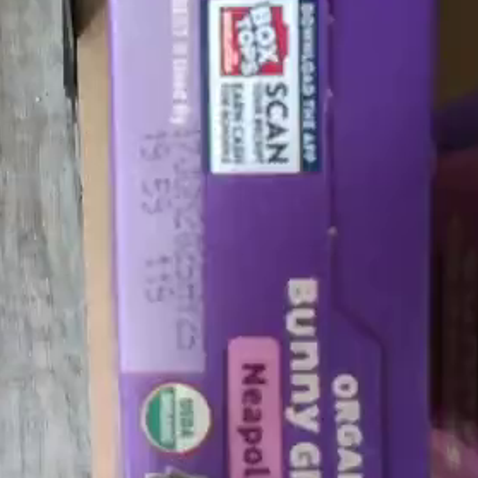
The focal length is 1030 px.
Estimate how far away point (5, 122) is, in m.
0.418
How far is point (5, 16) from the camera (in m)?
0.419
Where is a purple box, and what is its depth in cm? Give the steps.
Location: (273, 158)
Endpoints: (117, 309), (427, 309)
Apparent size = 427 - 117 = 310 px
True size ≈ 4.4 cm
Depth = focal length × true size / apparent size = 1030 × 4.4 / 310 = 14.6 cm
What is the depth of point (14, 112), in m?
0.419
